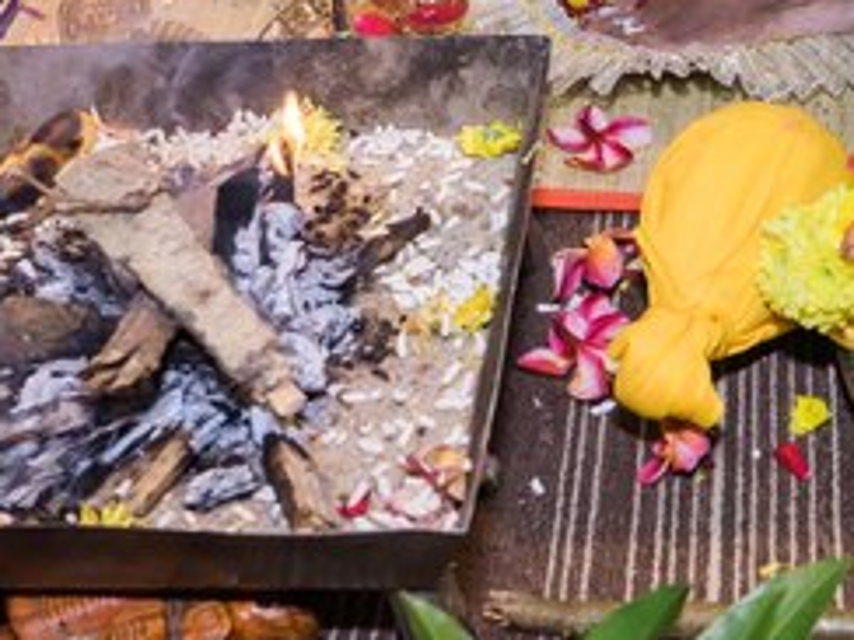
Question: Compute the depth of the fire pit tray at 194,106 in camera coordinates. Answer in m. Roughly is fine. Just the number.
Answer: 2.2

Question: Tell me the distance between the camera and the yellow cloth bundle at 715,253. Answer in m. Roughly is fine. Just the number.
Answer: 2.1

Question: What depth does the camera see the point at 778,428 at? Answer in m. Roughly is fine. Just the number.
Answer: 2.1

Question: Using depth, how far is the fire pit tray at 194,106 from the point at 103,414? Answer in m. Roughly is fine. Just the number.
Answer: 0.3

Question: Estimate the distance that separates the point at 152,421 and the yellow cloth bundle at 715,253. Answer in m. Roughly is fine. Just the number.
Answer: 0.4

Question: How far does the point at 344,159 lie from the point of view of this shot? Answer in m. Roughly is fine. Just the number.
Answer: 2.1

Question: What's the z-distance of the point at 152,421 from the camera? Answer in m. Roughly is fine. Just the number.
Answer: 1.9

